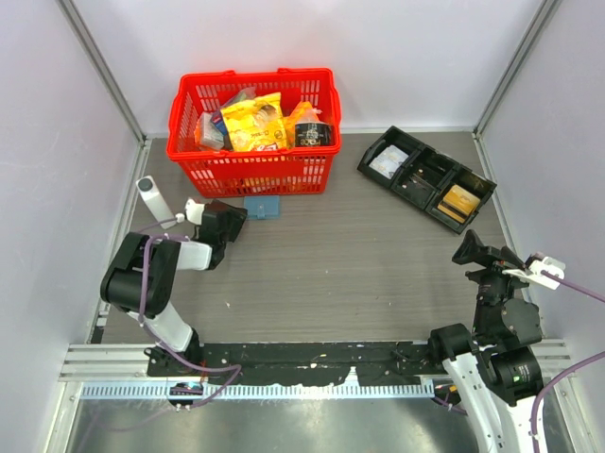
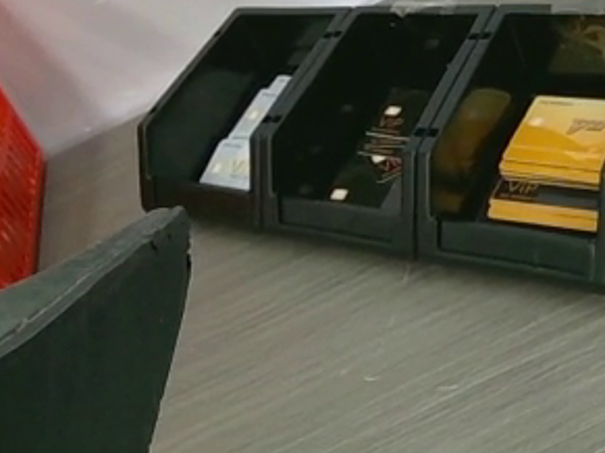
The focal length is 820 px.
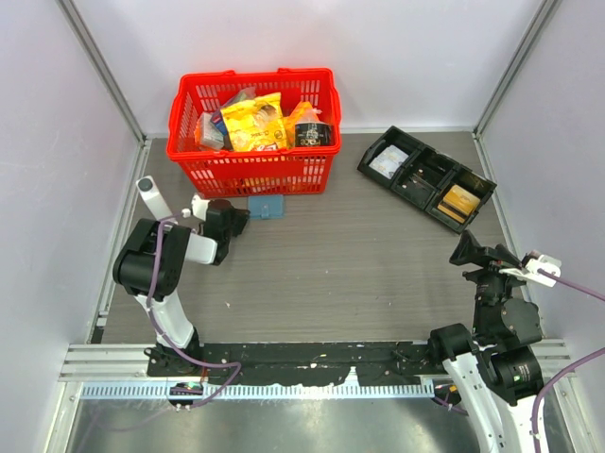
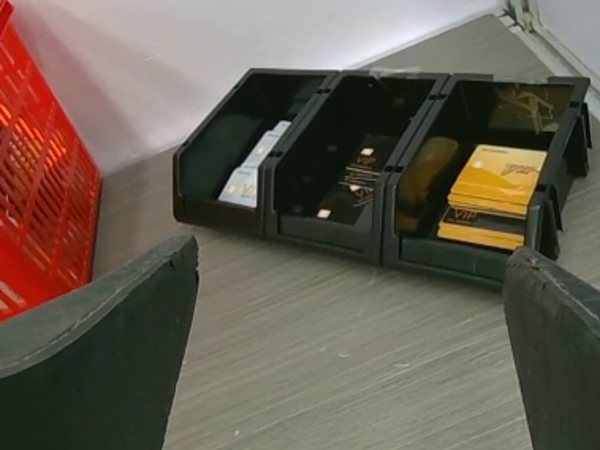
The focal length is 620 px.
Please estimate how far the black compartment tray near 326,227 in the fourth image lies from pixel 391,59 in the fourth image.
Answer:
30.3 cm
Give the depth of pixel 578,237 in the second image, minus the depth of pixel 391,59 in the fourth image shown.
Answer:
-30.3 cm
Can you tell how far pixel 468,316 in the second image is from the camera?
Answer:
47.3 cm
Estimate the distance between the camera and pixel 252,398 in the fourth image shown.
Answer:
48.1 cm
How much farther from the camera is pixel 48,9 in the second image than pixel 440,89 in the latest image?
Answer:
23.1 cm
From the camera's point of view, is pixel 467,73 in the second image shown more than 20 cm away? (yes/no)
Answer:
yes
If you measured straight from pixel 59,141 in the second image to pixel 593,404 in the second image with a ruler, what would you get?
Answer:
57.7 cm
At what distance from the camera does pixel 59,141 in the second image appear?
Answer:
80.9 cm
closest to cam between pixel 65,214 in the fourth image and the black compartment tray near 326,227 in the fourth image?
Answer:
the black compartment tray near 326,227 in the fourth image
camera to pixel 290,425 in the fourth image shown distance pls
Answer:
45.3 cm
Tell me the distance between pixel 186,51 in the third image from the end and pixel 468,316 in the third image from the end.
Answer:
44.7 cm
